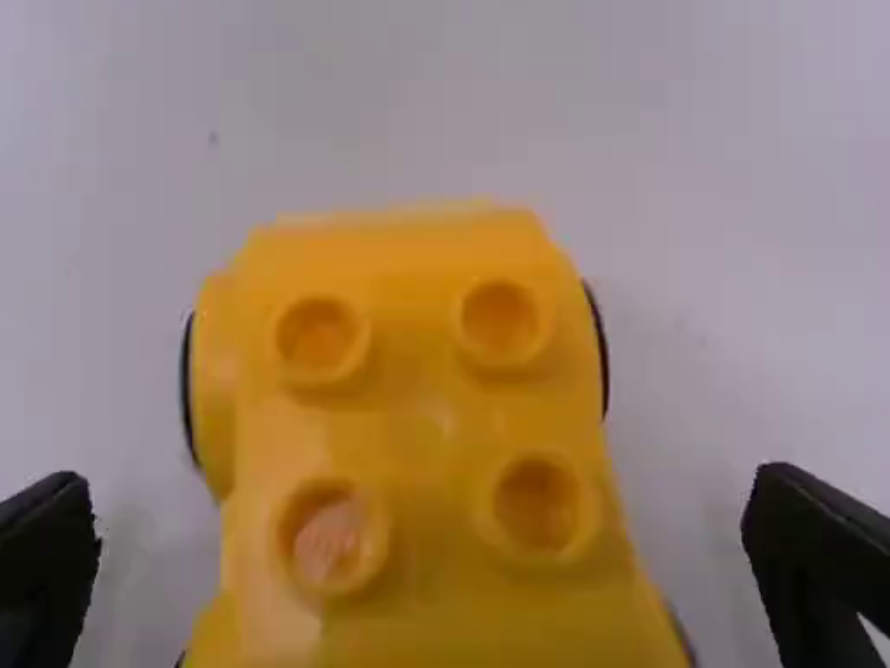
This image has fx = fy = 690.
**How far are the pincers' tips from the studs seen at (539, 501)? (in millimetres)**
39 mm

